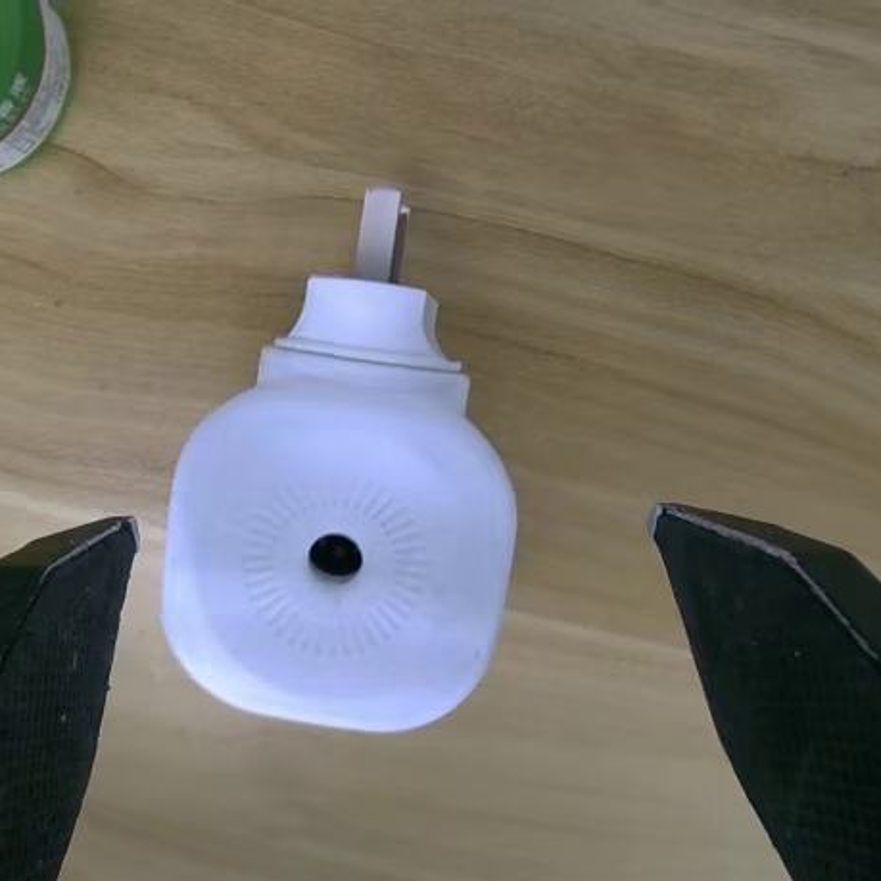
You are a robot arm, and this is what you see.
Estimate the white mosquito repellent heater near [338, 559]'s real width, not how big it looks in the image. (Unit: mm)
45 mm
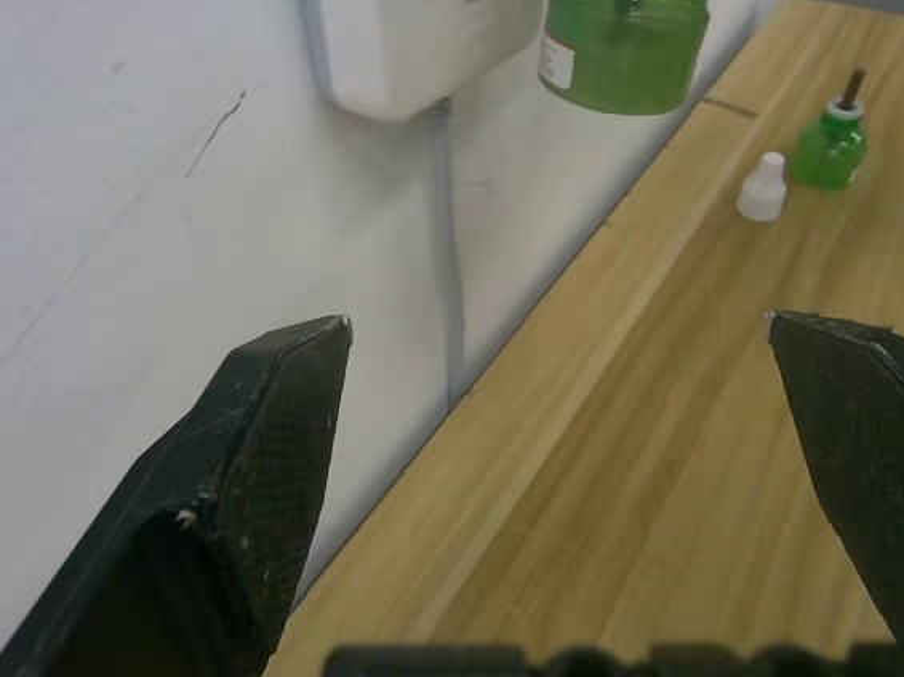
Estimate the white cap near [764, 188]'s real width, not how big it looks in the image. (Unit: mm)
28 mm
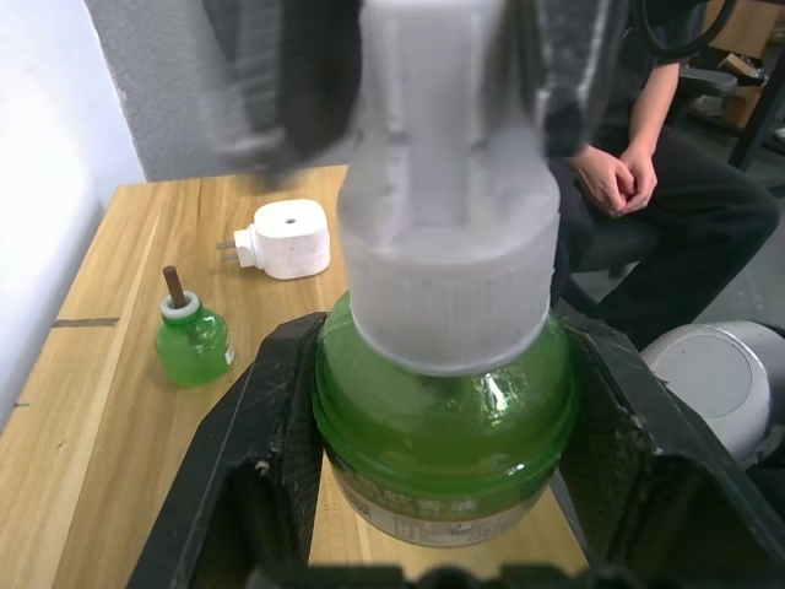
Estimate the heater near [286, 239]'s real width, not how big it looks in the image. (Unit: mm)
75 mm
